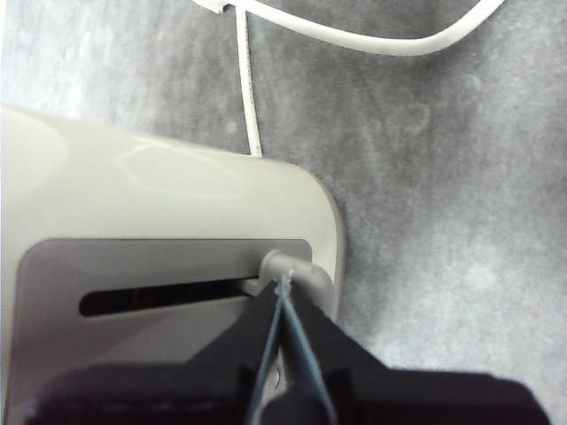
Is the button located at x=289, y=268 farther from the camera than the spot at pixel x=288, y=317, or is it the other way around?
button located at x=289, y=268

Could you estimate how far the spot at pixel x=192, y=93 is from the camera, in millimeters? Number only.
326

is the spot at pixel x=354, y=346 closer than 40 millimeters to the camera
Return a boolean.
False

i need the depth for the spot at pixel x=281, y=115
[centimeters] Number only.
24.8

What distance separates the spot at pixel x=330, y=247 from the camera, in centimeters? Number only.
18.1

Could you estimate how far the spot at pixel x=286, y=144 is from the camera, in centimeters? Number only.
24.4

